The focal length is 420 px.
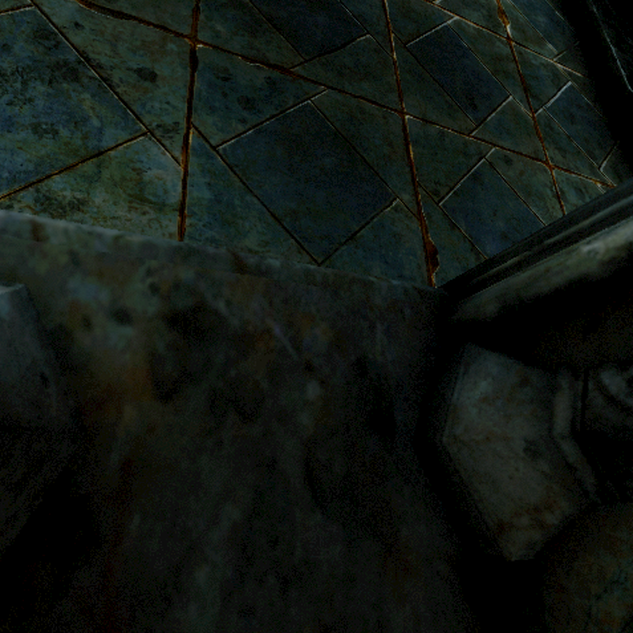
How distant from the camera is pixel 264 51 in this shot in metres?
2.46

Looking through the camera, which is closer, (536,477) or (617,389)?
(617,389)

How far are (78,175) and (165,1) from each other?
1.27 m

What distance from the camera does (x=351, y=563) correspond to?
2.22ft

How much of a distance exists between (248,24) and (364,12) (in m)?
1.04

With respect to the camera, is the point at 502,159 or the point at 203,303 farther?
the point at 502,159

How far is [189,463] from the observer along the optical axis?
0.61 metres

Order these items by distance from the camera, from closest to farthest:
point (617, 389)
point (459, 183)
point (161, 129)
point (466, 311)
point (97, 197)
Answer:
point (617, 389), point (466, 311), point (97, 197), point (161, 129), point (459, 183)

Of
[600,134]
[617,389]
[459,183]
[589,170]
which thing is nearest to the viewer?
[617,389]

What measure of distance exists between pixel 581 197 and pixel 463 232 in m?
1.46

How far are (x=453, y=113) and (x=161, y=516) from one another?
328cm

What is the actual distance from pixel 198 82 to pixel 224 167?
20.6 inches

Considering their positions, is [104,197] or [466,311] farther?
[104,197]

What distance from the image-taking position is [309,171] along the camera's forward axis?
2.28 m

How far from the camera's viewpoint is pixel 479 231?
9.07ft

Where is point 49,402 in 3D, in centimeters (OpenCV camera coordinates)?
(-30, 10, 45)

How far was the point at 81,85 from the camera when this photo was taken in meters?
1.83

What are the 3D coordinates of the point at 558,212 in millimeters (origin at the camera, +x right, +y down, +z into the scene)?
(1723, -747, 3257)

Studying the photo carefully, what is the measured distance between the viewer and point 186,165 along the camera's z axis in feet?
6.35

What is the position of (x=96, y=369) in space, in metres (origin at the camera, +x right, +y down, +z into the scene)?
(-0.33, 0.08, 0.60)

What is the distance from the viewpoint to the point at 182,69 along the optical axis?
2.13m

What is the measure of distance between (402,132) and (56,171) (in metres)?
2.05

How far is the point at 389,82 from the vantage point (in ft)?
9.51
